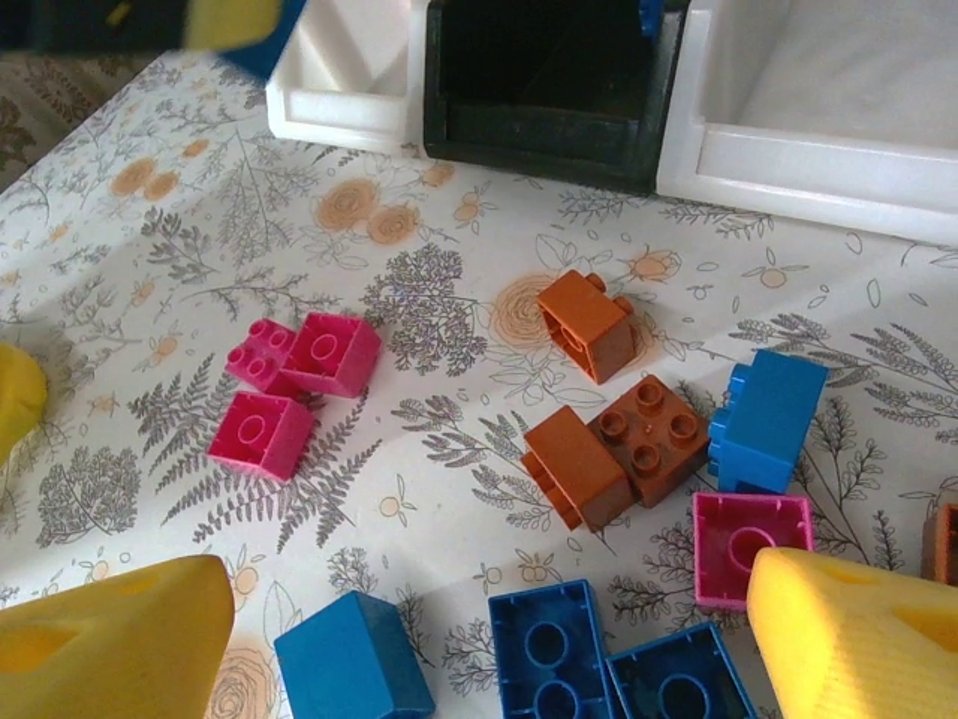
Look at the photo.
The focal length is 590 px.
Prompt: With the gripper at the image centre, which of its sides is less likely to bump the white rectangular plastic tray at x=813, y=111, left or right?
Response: left

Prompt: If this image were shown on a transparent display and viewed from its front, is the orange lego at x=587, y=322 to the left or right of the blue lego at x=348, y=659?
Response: right

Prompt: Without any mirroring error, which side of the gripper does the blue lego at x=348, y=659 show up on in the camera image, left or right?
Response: left

